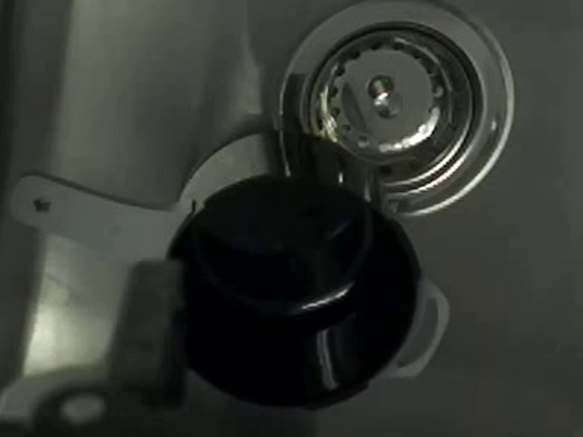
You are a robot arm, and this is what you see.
Pixel (306, 430) vs pixel (67, 51): is the first one farther from the camera? (yes/no)
=> Yes
Pixel (242, 94) vs pixel (161, 333): is the first one farther from the camera? (yes/no)
=> Yes
Is pixel (573, 217) in excess of 10 inches from the lens? (yes/no)
=> Yes
Please tell me the depth of pixel (191, 43) as seen from the camera. In inches, please.
=> Approx. 20.9 inches
